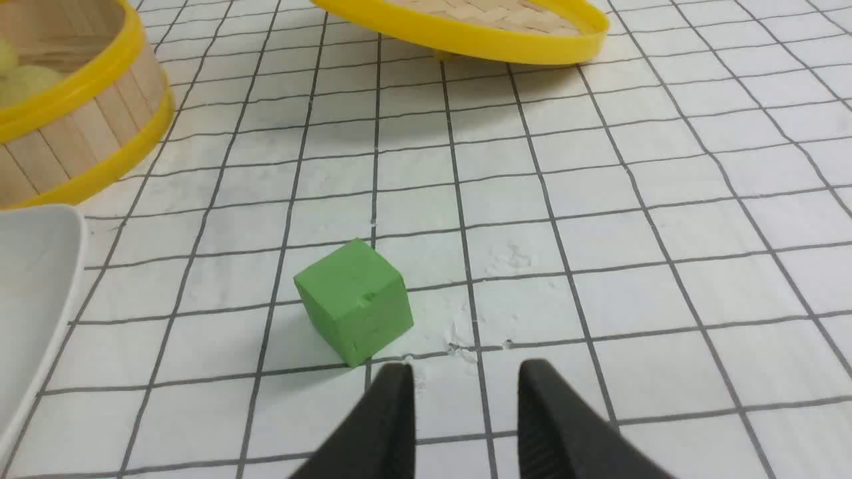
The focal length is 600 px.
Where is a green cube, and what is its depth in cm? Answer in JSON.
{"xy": [354, 301], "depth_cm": 23.0}
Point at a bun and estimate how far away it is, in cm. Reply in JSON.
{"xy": [26, 80], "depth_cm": 37.3}
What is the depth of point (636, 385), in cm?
23.2
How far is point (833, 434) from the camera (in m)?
0.210
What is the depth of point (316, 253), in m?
0.305
